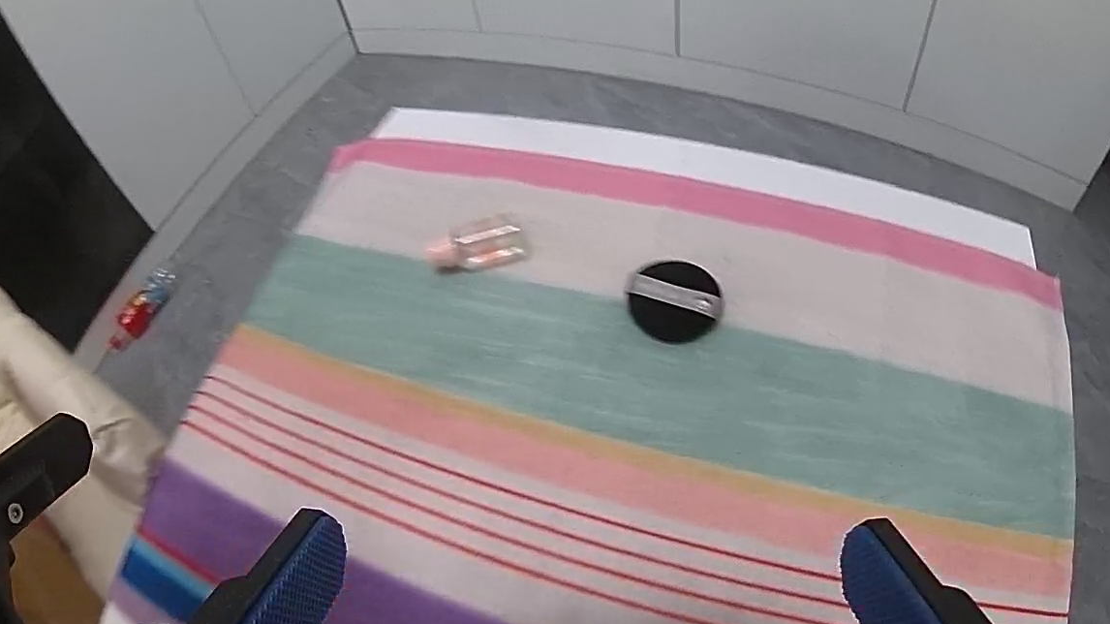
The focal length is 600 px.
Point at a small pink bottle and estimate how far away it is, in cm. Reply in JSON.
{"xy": [482, 246], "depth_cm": 36.3}
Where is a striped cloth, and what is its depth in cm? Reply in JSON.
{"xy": [587, 513], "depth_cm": 28.8}
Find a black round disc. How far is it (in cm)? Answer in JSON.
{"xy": [676, 301], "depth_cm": 32.9}
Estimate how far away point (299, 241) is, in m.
0.404
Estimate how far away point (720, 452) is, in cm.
29.8
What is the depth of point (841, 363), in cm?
31.5
